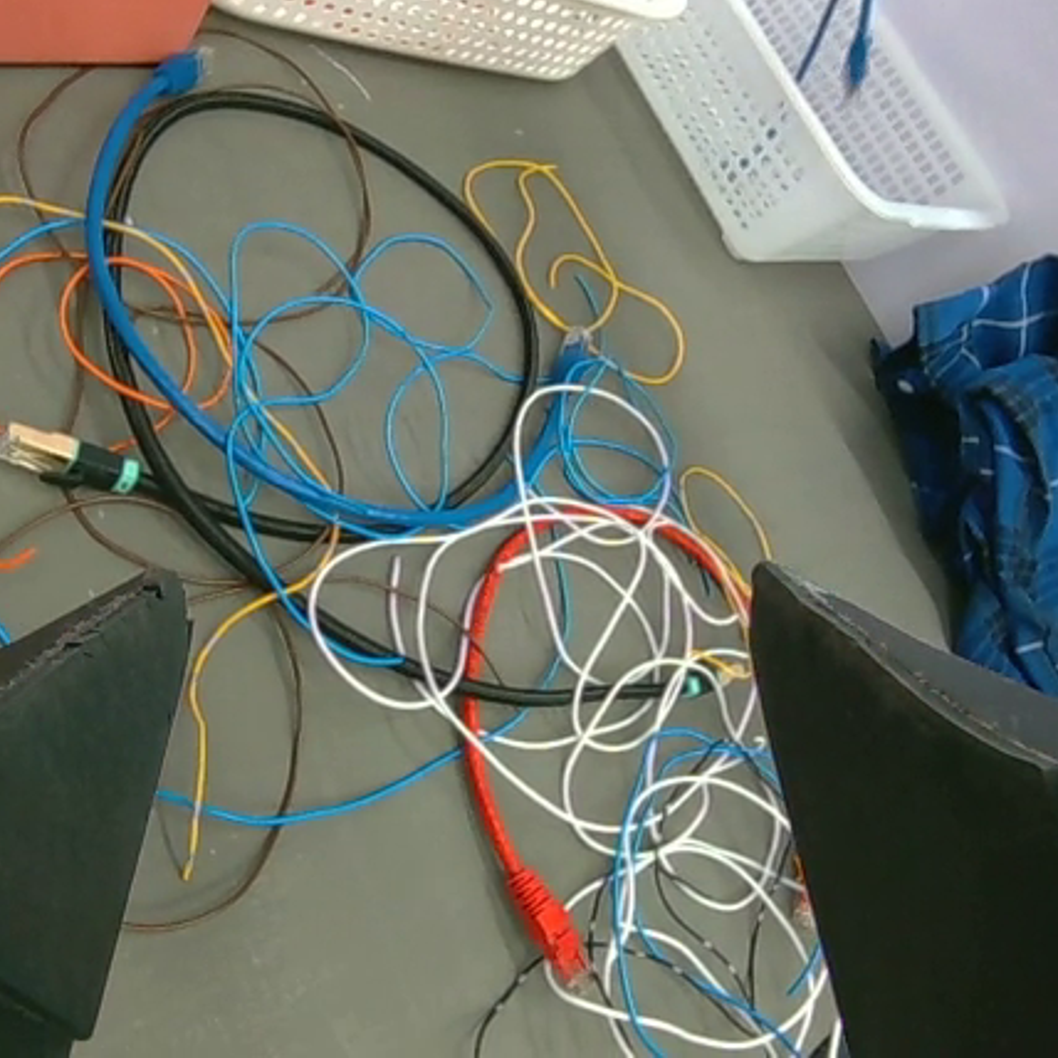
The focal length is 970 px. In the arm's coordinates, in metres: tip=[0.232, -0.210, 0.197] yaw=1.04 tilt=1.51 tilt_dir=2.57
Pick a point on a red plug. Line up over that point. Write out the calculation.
Red plug: at (547, 920)
Spot straight below the gripper: (111, 845)
Gap right in the image ≈ 0.146 m
Gap up in the image ≈ -0.006 m
Image right, in the arm's axes = (cos(yaw), sin(yaw)) = (cos(1.04), sin(1.04)) = (0.506, 0.862)
Image up, in the arm's axes = (-sin(yaw), cos(yaw)) = (-0.862, 0.506)
Move = gap right × image right + gap up × image up = 0.146 × (0.506, 0.862) + (-0.006) × (-0.862, 0.506) = (0.079, 0.123) m
Goal = tip + move = (0.232, -0.210) + (0.079, 0.123) = (0.311, -0.087) m
Length of the move = √(0.079² + 0.123²) = 0.146 m
Lined up already (within 0.02 m)? 0.146 ≥ 0.02, so no
